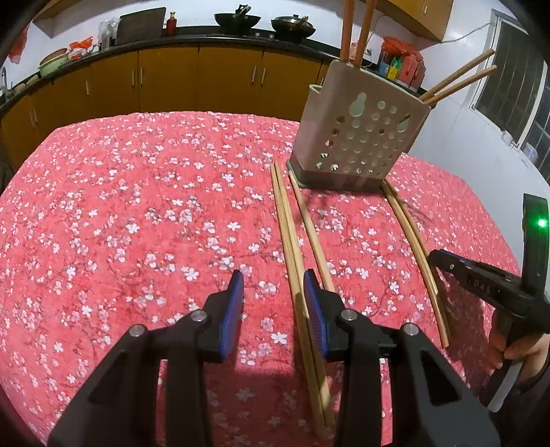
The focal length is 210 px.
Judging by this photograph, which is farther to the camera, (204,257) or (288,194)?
(288,194)

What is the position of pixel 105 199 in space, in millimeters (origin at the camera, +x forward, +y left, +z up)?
(165, 174, 26)

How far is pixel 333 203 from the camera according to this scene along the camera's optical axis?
0.758 ft

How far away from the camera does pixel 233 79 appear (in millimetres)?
1043

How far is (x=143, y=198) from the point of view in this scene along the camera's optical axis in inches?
7.01

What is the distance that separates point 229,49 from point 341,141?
1.19 m

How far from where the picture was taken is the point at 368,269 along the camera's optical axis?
0.18 m

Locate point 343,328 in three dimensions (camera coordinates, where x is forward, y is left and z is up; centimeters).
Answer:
(7.2, -2.7, -4.0)

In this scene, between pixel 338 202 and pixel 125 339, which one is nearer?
pixel 125 339

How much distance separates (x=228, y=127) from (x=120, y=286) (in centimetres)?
26.8

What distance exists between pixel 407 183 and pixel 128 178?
426 mm

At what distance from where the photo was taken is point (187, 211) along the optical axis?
0.18 meters

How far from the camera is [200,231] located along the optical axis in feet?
0.56

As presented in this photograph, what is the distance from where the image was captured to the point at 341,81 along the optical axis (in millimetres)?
142

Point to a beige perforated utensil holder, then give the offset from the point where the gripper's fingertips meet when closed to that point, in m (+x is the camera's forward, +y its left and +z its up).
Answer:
(360, 134), offset (0.060, -0.089, 0.127)

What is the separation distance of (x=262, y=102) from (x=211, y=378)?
4.655ft

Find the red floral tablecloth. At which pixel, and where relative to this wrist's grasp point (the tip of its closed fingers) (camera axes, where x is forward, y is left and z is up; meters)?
[138,223], offset (0.028, 0.120, 0.035)

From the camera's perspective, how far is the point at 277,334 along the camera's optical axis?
131mm

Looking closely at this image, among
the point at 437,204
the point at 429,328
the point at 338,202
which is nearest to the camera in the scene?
the point at 429,328
